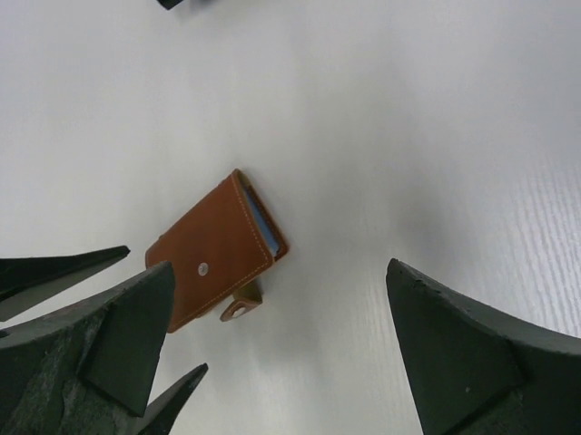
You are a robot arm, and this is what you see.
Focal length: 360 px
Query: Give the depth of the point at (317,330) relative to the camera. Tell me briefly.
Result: Close to 243 millimeters.
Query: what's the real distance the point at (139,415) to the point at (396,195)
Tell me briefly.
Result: 175 millimeters or so.
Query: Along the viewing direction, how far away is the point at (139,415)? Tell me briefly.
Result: 112 millimeters.
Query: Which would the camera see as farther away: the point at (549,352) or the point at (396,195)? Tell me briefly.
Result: Farther: the point at (396,195)
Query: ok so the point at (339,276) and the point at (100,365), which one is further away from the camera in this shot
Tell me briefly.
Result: The point at (339,276) is further.
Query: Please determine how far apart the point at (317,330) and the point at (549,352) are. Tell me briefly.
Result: 191 millimeters or so.
